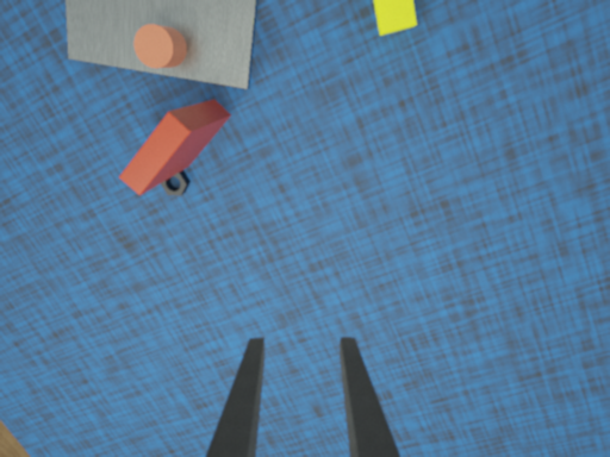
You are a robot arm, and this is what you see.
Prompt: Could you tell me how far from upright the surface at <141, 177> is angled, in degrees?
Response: 90 deg

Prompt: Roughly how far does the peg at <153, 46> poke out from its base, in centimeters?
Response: 3 cm

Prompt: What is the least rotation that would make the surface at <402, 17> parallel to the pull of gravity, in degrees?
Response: 90 deg

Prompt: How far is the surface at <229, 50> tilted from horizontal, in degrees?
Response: 0 deg

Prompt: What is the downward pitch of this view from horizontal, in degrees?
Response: 68 deg

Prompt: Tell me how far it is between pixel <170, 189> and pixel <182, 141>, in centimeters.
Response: 14 cm

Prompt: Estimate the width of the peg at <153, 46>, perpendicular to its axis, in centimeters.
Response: 4 cm

